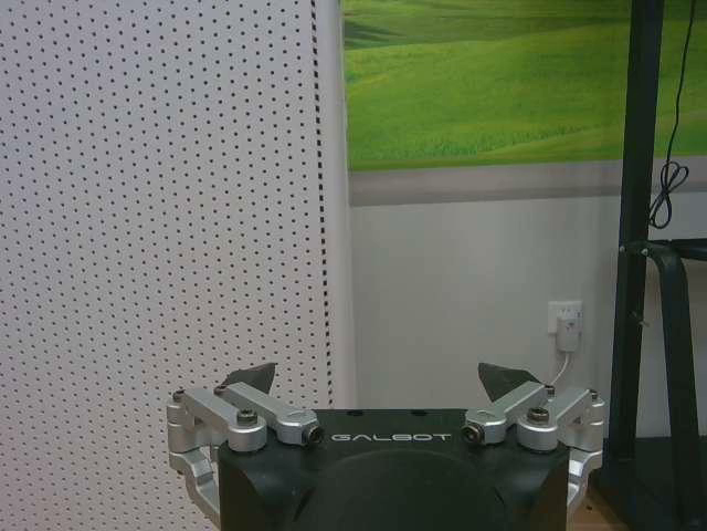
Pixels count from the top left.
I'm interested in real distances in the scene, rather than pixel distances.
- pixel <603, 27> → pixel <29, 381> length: 1305 mm
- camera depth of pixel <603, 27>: 987 mm
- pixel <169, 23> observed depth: 528 mm
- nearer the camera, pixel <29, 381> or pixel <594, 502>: pixel <29, 381>
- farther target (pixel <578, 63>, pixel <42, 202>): pixel <578, 63>
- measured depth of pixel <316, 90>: 542 mm
